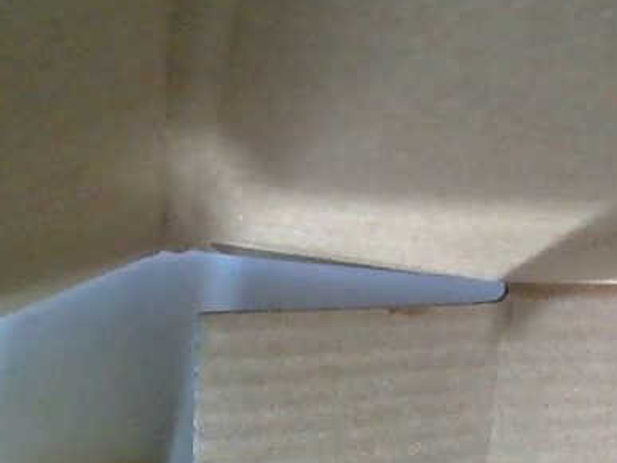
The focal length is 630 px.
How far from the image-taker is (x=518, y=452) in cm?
10.9

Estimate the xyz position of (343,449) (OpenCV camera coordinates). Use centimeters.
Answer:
(0.6, 3.5, 9.9)

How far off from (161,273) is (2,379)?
0.089 feet

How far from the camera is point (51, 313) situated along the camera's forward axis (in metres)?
0.091

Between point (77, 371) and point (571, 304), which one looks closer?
point (77, 371)

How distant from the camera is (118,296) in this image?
9.5 cm

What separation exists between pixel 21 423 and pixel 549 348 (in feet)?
0.288

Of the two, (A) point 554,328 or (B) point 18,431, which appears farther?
(A) point 554,328

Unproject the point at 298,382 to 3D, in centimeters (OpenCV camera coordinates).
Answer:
(-0.1, 2.4, 9.7)

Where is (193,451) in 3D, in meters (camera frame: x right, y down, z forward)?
(-0.018, 0.034, 0.095)

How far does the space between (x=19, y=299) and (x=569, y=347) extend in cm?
9.2

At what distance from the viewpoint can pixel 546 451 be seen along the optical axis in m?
0.111

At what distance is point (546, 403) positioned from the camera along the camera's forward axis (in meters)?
0.111

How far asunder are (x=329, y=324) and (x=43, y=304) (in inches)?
1.69

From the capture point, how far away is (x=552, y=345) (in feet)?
0.366

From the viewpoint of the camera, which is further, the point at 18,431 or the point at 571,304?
the point at 571,304

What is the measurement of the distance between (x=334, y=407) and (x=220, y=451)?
1.9 cm

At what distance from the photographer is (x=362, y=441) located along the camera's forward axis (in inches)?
3.95

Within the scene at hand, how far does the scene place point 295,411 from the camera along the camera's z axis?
97 millimetres

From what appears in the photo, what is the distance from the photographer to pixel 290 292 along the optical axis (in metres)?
0.101
